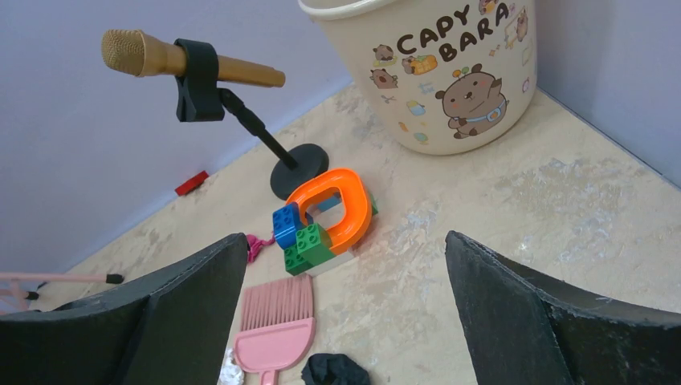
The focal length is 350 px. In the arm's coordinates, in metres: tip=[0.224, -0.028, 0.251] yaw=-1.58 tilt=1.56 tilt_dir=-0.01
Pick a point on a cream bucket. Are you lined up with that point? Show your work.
Cream bucket: at (417, 88)
Where the gripper would land if lowered vertically: below the picture
Offset right in the picture ≈ 0.038 m
Offset up in the picture ≈ 0.241 m
Picture right, in the arm's axes = (cos(yaw), sin(yaw)) = (cos(-1.58), sin(-1.58)) = (-0.009, -1.000)
Picture up, in the arm's axes = (-sin(yaw), cos(yaw)) = (1.000, -0.009)
Move = offset right × picture right + offset up × picture up = 0.038 × (-0.009, -1.000) + 0.241 × (1.000, -0.009) = (0.241, -0.040) m
New position = tip + move = (0.224, -0.028) + (0.241, -0.040) = (0.465, -0.068) m
Length of the move = √(0.241² + (-0.040)²) = 0.244 m
Lined up (within 0.02 m)? 0.244 ≥ 0.02, so no
